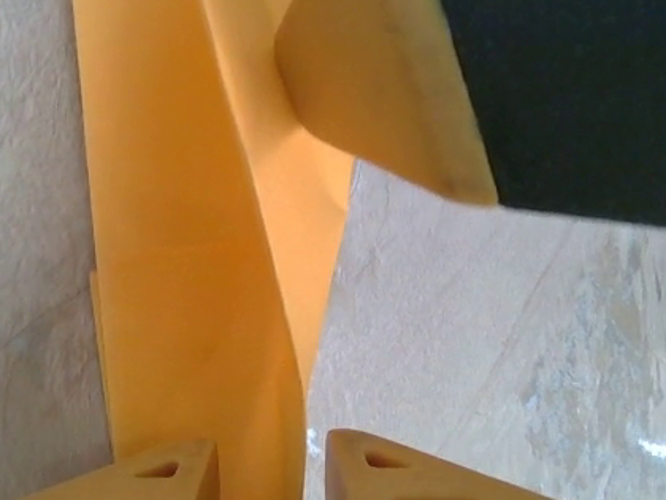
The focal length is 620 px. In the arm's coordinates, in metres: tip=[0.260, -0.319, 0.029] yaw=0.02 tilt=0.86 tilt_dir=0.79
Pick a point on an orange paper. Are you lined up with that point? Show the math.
Orange paper: pixel (221, 200)
Where the gripper would land if it went straight down: (221, 444)
Gap right in the picture ≈ -0.002 m
Gap up in the picture ≈ 0.041 m
Picture right, in the arm's axes = (cos(yaw), sin(yaw)) = (cos(0.02), sin(0.02)) = (1.000, 0.020)
Picture up, in the arm's axes = (-sin(yaw), cos(yaw)) = (-0.020, 1.000)
Move = gap right × picture right + gap up × picture up = -0.002 × (1.000, 0.020) + 0.041 × (-0.020, 1.000) = (-0.003, 0.041) m
Target = tip + move = (0.260, -0.319) + (-0.003, 0.041) = (0.257, -0.278) m
Length of the move = √((-0.003)² + 0.041²) = 0.041 m
Lined up (within 0.02 m)? 0.041 ≥ 0.02, so no
